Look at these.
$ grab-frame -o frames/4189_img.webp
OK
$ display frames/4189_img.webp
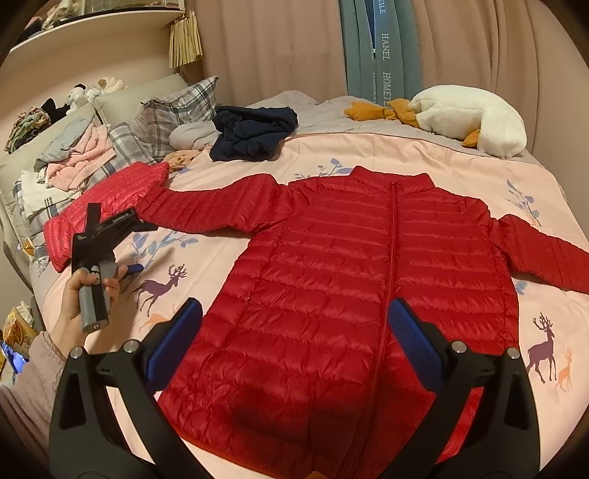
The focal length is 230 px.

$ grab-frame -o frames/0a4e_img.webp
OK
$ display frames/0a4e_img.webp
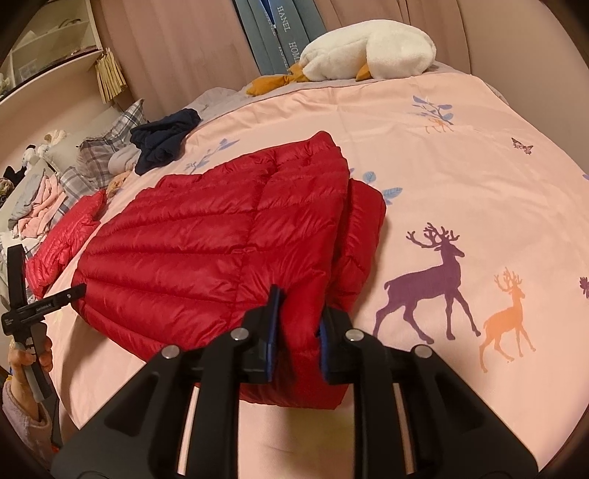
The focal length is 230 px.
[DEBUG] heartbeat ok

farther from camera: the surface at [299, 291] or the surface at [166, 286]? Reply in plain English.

The surface at [166, 286] is farther.

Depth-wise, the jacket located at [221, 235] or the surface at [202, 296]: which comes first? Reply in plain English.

The surface at [202, 296] is nearer the lens.

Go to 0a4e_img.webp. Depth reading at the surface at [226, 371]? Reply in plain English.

Looks like 0.057 m.

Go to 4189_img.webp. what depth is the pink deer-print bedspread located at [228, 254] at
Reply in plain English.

Somewhere near 0.371 m.

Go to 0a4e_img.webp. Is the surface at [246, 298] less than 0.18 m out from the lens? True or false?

True

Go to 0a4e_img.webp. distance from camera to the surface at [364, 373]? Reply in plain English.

0.056 m from the camera.

